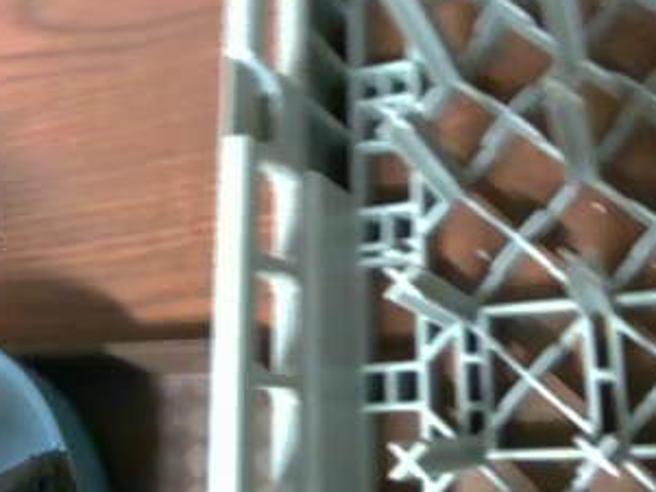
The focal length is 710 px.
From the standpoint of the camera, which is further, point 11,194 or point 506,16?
point 11,194

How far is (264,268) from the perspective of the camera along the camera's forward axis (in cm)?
23.7

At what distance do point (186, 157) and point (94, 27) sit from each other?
11.1 centimetres

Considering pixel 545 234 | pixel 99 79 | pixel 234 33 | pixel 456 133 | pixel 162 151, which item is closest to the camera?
pixel 234 33

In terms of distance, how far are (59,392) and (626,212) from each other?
27.6 cm

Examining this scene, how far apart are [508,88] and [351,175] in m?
0.078

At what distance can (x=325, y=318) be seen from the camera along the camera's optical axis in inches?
10.64

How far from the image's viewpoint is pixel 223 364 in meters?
0.219

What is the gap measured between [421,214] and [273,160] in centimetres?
7.4

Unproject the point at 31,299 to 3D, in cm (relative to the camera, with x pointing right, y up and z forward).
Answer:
(-15.4, -2.8, 39.3)

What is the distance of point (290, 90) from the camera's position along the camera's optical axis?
0.873 feet

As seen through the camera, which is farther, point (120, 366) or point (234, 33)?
point (120, 366)

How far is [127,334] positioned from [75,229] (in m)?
0.070

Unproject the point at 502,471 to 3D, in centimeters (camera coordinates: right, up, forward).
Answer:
(6.7, -8.6, 26.2)

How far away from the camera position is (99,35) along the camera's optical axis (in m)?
0.419

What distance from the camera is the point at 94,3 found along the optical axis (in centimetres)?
42.7

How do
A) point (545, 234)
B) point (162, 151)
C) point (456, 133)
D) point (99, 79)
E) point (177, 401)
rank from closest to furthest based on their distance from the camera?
point (545, 234)
point (456, 133)
point (177, 401)
point (162, 151)
point (99, 79)

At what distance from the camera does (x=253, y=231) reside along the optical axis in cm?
23.4

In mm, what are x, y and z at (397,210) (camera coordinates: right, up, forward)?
(30, 15, 299)

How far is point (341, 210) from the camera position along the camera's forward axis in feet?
0.956

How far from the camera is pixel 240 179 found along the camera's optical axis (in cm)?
23.4

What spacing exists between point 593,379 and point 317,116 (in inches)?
5.79

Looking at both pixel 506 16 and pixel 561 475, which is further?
pixel 506 16
